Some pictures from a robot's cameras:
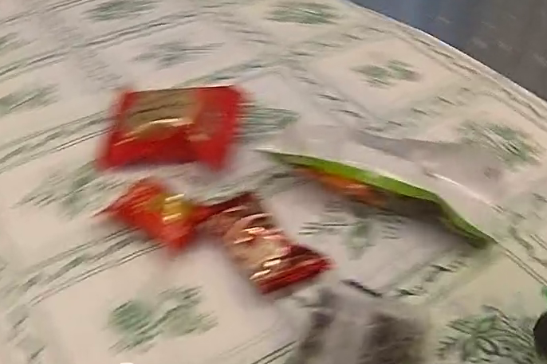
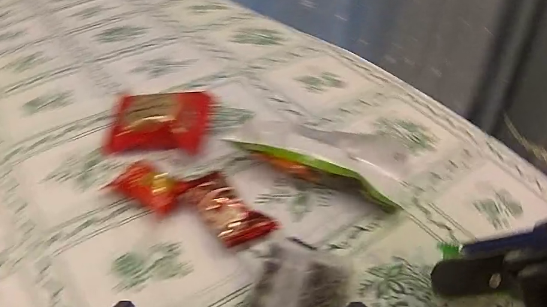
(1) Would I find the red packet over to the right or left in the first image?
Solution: Left
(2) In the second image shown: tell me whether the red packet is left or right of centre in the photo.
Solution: Left
